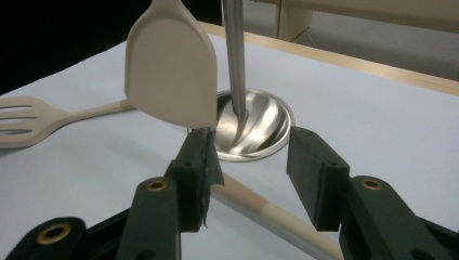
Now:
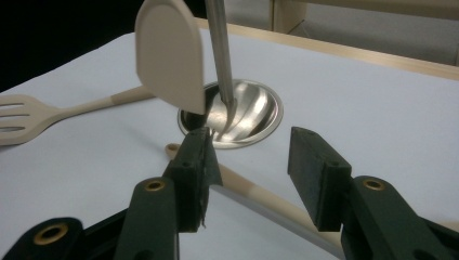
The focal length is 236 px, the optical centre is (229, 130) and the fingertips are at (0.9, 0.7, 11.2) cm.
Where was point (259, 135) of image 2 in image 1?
[270, 149]
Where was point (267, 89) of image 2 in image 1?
[278, 100]
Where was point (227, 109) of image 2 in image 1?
[238, 121]
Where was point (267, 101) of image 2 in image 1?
[278, 112]
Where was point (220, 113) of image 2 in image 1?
[231, 124]
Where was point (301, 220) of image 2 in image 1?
[306, 236]
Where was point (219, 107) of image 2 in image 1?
[230, 118]
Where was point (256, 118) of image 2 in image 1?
[266, 130]
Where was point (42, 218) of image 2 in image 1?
[46, 218]
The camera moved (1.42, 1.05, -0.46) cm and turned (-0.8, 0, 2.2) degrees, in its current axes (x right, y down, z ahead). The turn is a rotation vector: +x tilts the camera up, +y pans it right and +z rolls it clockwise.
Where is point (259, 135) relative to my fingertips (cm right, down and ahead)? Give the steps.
Match in image 1: (270, 149)
Lens distortion: small
Corrected for the turn = (270, 149) rotated by (0.8, 0, -2.2) degrees = (271, 144)
Shift in x = 271 − 259 = 12 px
Pixels from centre = 271 − 229 = 42 px
Depth = (focal length × move right − pixels from centre × move ahead) / shift = (236 × 1.42 − 42 × (-0.46)) / 12 = (335.12 − (-19.32)) / 12 = 354.44 / 12 = 29.5 cm
Right of the camera = (x − centre x) × depth / focal length = (259 − 229) × 29.5 / 236 = 3.8 cm
Down from the camera = (y − centre y) × depth / focal length = (135 − 130) × 29.5 / 236 = 0.6 cm
Offset = (right, down, depth) − fingertips = (3.8, 0.6, 29.5) − (0.9, 0.7, 11.2) = (2.9, -0.1, 18.3) cm
Between the fingers? no
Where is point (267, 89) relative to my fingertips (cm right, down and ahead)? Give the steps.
Match in image 1: (278, 100)
Lens distortion: small
Corrected for the turn = (278, 100) rotated by (0.8, 0, -2.2) degrees = (277, 95)
Shift in x = 277 − 267 = 10 px
Pixels from centre = 277 − 229 = 48 px
Depth = (focal length × move right − pixels from centre × move ahead) / shift = (236 × 1.42 − 48 × (-0.46)) / 10 = (335.12 − (-22.08)) / 10 = 357.2 / 10 = 35.7 cm
Right of the camera ≈ 5.9 cm
Down from the camera ≈ -6.2 cm
Offset = (right, down, depth) − fingertips = (5.9, -6.2, 35.7) − (0.9, 0.7, 11.2) = (5.0, -6.9, 24.5) cm
Between the fingers? no
